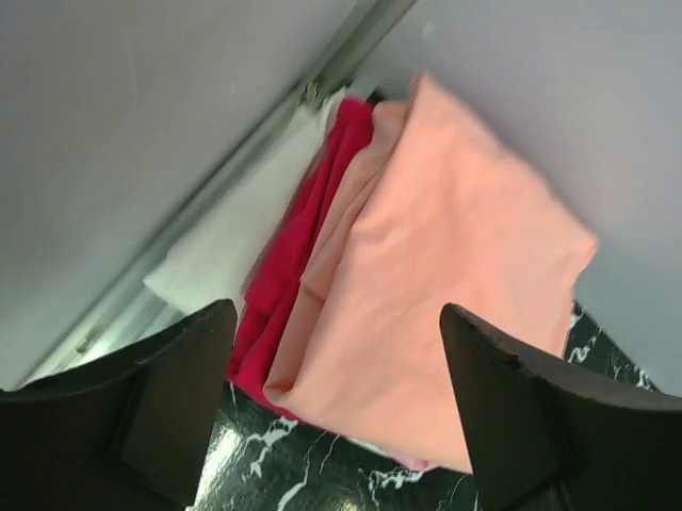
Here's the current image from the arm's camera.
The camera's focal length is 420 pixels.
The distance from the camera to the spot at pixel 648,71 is 9.7in.
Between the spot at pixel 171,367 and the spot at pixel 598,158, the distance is 13.4in.
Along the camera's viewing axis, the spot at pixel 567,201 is 14.7in out.
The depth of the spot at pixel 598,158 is 12.5in.
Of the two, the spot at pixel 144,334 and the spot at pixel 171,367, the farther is the spot at pixel 144,334.
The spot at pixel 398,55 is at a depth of 13.5in.
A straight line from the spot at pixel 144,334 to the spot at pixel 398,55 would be 11.7in long.
